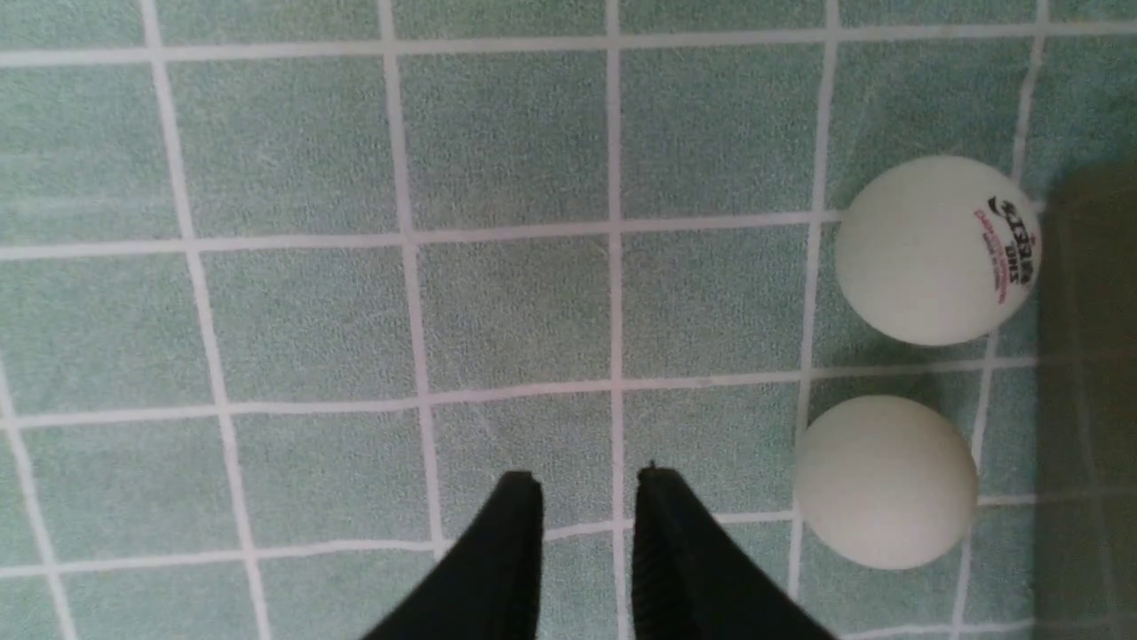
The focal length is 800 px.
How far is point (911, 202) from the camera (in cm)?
15.7
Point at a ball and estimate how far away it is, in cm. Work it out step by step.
Location: (937, 252)
Edges: (932, 156), (944, 344)
Size in pixels = sqrt((944 - 932)^2 + (344 - 156)^2) = 188 px
Actual size: about 3.8 cm
Distance = focal length * actual size / size in pixels = 800 * 3.8 / 188 = 16.2 cm
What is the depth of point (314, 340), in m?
0.185
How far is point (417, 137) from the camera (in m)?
0.173
